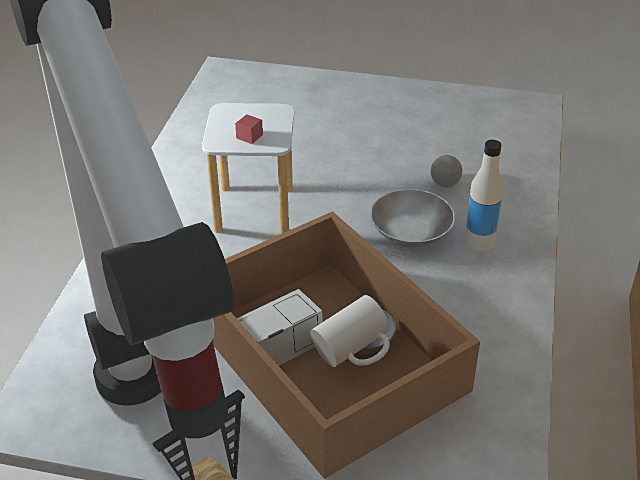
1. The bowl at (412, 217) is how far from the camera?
About 1.89 meters from the camera.
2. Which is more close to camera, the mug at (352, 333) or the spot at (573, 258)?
The mug at (352, 333) is the nearer one.
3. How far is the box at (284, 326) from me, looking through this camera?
It's roughly 1.55 meters from the lens.
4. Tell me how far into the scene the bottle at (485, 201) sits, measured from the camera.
It's about 1.74 meters away.
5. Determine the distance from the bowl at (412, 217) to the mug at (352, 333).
Just about 0.44 meters.
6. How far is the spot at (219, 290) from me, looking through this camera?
0.88 meters from the camera.
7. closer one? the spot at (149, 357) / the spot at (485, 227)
The closer one is the spot at (149, 357).
